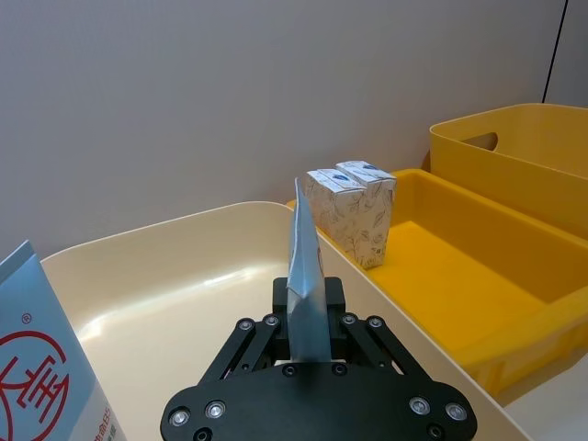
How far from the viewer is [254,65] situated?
329 mm

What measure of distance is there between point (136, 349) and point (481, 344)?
27.1 cm

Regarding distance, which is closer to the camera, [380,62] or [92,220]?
[92,220]

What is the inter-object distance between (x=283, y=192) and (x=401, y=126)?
16.2 centimetres

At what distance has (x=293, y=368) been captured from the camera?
13.7cm

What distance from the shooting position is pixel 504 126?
0.481m

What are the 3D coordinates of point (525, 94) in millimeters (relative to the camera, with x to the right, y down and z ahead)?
(314, -173, 483)

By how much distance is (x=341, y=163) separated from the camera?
0.378 m

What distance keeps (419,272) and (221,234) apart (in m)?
0.208

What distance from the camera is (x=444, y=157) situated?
402 mm

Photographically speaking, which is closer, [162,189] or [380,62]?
[162,189]

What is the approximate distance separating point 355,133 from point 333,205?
120mm

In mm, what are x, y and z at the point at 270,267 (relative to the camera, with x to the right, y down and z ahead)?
(-24, 50, 393)

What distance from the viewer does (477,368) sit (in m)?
0.196

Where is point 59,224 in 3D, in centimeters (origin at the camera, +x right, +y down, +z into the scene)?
(-20.9, 0.2, 32.0)

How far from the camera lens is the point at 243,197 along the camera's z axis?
38.1cm

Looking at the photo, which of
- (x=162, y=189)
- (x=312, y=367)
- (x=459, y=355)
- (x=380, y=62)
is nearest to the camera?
(x=312, y=367)

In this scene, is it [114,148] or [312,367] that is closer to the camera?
[312,367]

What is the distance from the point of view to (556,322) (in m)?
0.213

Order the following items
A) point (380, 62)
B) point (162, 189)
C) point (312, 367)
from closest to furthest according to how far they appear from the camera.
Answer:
point (312, 367) → point (162, 189) → point (380, 62)

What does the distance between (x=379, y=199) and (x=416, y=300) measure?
10.1 cm

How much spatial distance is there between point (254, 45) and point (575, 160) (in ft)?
1.384

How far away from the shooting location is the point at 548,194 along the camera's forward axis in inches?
11.77
